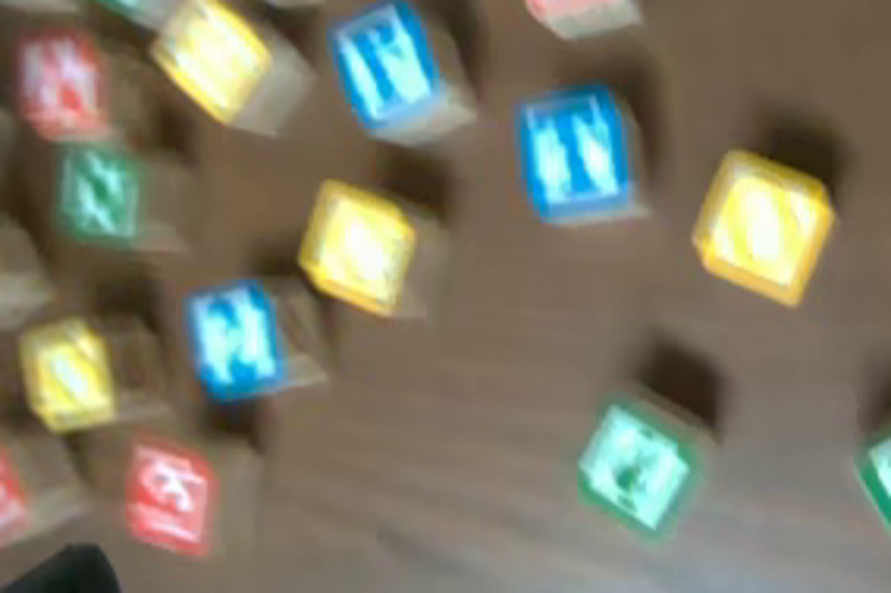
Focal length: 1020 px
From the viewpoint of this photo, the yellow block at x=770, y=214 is 285 millimetres away.
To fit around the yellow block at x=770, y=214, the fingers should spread 34 millimetres.
